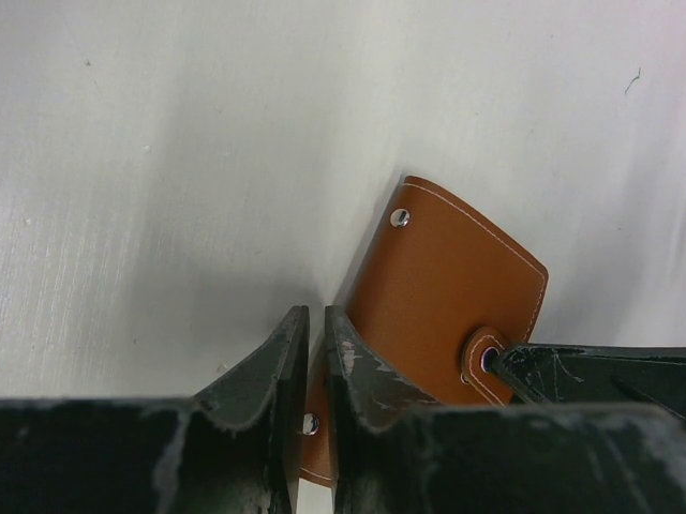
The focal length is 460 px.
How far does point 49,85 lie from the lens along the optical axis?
0.359ft

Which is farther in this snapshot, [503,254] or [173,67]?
[503,254]

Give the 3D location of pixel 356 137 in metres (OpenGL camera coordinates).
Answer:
(0.004, 0.040, -0.155)

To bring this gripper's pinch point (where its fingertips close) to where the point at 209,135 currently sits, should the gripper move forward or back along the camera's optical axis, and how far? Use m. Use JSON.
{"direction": "back", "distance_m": 0.019}

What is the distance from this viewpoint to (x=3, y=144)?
10.6 centimetres

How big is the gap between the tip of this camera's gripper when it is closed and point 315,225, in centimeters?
2.9

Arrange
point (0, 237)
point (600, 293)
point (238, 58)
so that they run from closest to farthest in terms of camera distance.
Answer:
point (0, 237) → point (238, 58) → point (600, 293)

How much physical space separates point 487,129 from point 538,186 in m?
0.039

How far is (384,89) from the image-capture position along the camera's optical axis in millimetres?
158

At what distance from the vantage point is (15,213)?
0.356 feet

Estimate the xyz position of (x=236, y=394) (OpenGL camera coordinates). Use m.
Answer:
(-0.018, -0.024, -0.078)

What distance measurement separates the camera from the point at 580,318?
22.8 cm

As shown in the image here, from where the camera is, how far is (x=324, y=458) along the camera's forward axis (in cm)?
14.8

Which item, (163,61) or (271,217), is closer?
(163,61)

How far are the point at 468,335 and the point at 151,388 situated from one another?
0.109 metres

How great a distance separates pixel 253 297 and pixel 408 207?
0.196 ft

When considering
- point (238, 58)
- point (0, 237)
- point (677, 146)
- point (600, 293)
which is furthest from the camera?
point (677, 146)

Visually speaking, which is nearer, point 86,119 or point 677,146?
point 86,119

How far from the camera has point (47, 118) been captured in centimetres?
11.0

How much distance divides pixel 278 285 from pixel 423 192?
5.9cm

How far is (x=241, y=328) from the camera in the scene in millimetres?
142

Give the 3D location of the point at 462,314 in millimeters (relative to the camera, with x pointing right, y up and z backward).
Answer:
(42, -21, -168)

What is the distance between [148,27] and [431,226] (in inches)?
4.08

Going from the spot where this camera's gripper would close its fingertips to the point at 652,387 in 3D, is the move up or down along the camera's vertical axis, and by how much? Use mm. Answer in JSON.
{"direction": "down", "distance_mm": 21}

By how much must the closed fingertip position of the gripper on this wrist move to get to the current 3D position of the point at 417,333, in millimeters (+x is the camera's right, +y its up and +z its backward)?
(35, -7, -11)

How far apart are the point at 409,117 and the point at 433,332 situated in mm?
76

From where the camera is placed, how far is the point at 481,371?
17.1 centimetres
